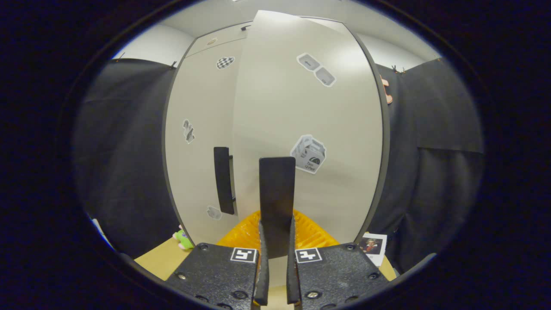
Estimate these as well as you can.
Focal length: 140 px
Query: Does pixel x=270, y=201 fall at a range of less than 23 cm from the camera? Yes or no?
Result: yes
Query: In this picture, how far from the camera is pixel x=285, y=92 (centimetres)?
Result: 15.8 cm
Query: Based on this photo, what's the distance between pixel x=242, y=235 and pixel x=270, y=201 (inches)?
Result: 1.9 in
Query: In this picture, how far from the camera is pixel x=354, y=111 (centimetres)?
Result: 16.4 cm
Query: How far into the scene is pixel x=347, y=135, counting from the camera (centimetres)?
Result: 16.9 cm
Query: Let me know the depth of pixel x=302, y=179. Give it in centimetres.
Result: 17.6 cm
